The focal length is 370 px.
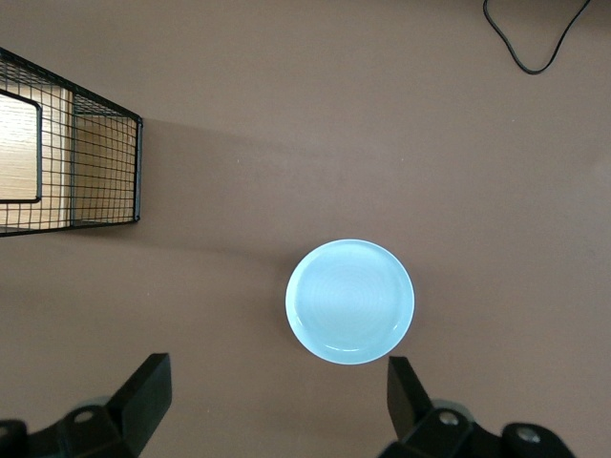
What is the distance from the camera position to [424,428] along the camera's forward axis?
0.331 ft

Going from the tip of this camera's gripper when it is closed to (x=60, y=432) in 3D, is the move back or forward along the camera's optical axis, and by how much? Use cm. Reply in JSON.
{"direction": "back", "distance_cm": 6.4}

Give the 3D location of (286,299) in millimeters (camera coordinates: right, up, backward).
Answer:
(-31, -100, -537)

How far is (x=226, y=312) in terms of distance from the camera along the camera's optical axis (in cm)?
55.9

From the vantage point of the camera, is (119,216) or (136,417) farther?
(119,216)

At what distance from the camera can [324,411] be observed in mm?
566

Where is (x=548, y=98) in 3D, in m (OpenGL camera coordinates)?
(0.337, 0.185, -0.512)

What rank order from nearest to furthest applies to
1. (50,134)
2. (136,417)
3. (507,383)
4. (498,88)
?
1. (136,417)
2. (50,134)
3. (498,88)
4. (507,383)

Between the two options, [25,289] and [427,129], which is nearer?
[427,129]

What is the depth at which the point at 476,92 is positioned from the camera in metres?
0.516

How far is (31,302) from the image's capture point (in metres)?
0.571

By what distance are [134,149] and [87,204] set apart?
10.2 cm

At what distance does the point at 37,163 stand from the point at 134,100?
223 mm

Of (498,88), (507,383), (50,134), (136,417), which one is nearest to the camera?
(136,417)

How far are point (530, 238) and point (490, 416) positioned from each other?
276 millimetres

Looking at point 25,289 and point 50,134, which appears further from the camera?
point 25,289

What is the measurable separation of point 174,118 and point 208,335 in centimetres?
32.8

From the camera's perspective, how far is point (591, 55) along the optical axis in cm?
50.5

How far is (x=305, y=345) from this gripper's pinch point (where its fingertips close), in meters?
0.395

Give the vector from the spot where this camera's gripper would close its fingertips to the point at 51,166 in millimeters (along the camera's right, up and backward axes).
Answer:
(-255, 126, -215)

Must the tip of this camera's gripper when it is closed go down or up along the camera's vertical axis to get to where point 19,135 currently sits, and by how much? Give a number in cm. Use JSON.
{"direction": "up", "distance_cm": 15.3}

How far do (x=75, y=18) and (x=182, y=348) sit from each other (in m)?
0.511

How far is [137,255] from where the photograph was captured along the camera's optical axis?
21.95 inches

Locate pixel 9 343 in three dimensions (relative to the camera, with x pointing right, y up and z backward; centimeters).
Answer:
(-47.2, -17.8, -57.8)

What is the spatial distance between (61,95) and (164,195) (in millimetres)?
191

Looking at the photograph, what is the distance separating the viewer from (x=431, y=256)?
1.768 feet

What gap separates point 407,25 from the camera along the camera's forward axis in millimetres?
512
